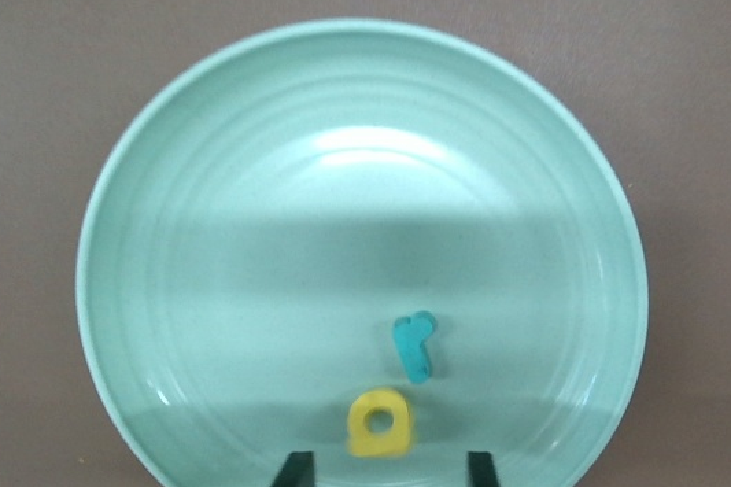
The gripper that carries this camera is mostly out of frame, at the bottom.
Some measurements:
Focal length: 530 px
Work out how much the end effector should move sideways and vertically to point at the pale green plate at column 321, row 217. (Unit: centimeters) Correction is 2.7 centimeters left and 8.2 centimeters up.
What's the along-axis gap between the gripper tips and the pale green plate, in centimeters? Estimated 3.8 centimeters.
